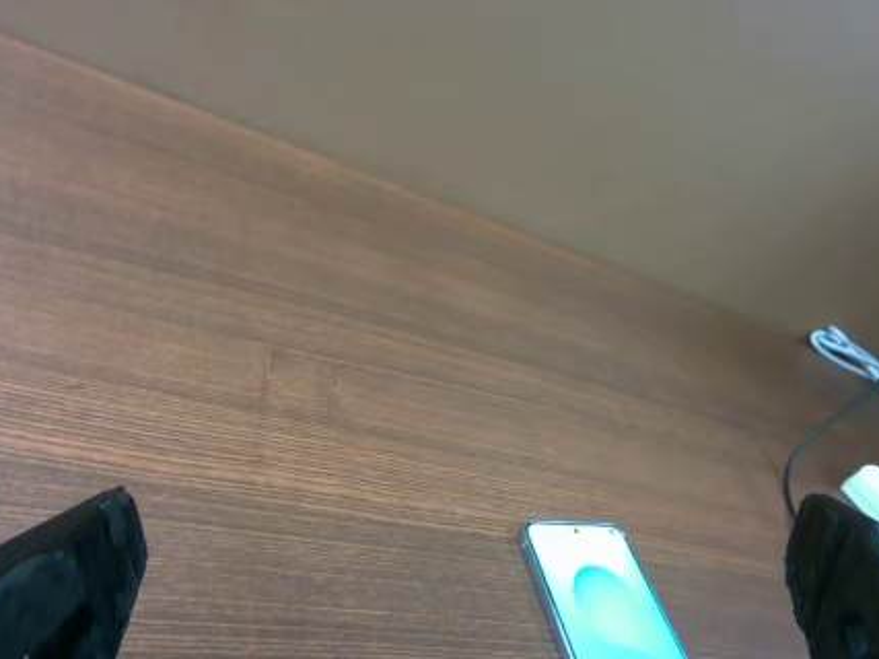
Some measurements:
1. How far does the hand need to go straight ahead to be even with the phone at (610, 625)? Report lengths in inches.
5.8
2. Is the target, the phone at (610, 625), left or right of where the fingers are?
right
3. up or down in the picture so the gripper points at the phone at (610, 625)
down
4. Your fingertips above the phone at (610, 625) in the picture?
yes
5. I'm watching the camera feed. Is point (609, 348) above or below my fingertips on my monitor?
above
